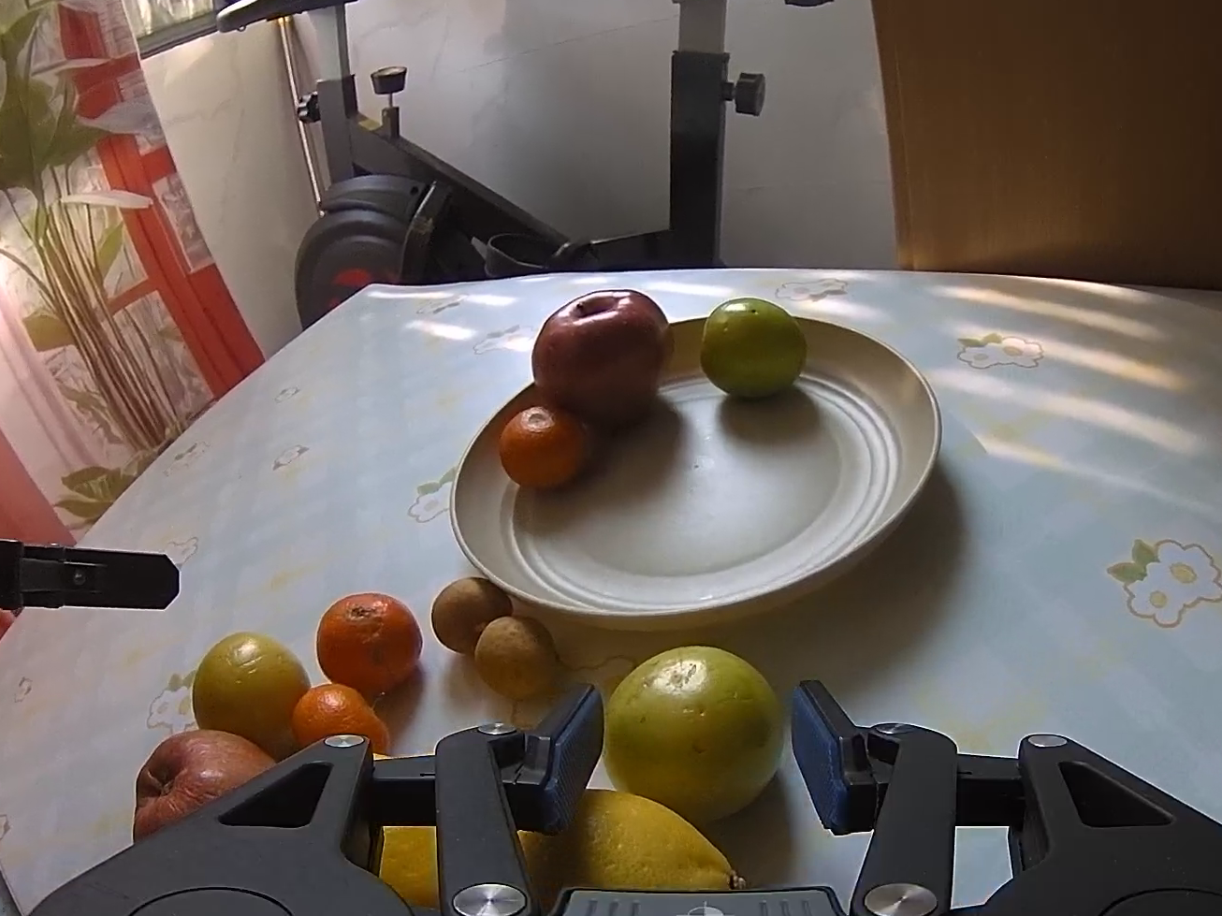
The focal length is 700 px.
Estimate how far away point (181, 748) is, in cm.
16.1
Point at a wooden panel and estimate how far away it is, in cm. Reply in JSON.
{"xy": [1085, 67], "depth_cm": 31.2}
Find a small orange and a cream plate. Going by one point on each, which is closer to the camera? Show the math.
Small orange: pixel (545, 446), depth ≈ 28.3 cm
Cream plate: pixel (823, 526), depth ≈ 25.1 cm
Depths: 25.1 < 28.3
Closer to the camera: cream plate
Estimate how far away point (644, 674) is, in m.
0.17
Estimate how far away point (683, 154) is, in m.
0.75
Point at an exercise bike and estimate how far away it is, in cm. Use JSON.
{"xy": [698, 160], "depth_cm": 75.1}
